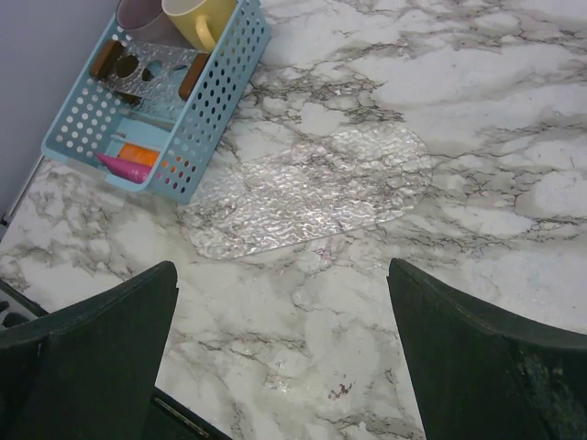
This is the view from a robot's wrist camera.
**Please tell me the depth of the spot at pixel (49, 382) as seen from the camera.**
Maybe 2.8 in.

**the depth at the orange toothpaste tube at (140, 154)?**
It's about 19.4 in away.

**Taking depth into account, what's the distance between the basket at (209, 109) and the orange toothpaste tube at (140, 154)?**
Looks like 5.3 in.

